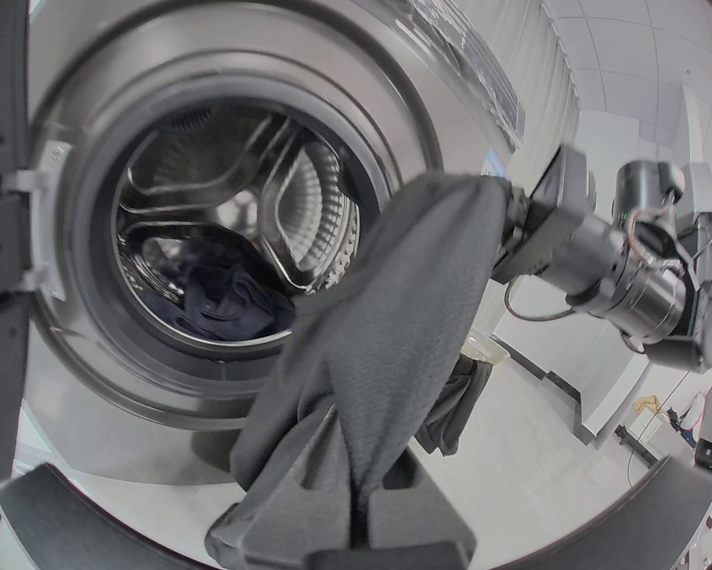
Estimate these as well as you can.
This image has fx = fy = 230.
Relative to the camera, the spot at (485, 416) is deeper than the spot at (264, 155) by 521 mm.
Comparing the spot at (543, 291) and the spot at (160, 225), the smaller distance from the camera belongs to the spot at (160, 225).
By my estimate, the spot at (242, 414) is 265 mm from the camera.
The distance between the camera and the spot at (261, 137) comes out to 368 mm.
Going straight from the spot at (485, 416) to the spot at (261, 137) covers 1323 mm.
